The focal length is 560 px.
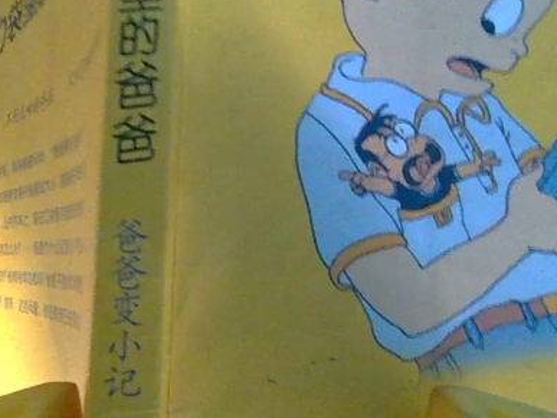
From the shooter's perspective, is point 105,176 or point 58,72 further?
point 58,72

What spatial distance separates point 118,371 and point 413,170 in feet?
0.18

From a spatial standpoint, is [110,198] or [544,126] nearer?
[110,198]

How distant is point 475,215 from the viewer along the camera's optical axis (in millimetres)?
94

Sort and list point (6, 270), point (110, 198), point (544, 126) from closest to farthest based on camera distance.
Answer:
point (110, 198) < point (544, 126) < point (6, 270)

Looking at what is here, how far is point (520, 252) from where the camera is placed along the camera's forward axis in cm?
9.6

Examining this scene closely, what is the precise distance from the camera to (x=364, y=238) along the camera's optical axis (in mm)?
89

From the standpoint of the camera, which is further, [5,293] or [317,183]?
[5,293]

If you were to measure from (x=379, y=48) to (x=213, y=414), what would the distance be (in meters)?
0.06

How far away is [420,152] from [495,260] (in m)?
0.02

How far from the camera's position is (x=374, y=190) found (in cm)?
9.0

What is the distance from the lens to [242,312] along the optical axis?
83mm

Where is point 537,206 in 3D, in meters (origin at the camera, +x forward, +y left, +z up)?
(0.098, -0.044, 0.000)

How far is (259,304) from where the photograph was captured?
84 millimetres

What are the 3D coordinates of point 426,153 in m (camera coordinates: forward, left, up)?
(0.093, -0.024, 0.009)

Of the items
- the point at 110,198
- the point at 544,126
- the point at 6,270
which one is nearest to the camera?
the point at 110,198

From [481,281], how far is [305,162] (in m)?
0.04

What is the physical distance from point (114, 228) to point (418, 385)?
53mm

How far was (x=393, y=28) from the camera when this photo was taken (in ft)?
0.31

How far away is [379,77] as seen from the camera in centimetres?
9.2

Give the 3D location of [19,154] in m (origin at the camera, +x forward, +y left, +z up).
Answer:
(0.121, 0.057, 0.012)

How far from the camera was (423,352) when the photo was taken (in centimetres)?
9.1

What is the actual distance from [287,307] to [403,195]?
0.03 m
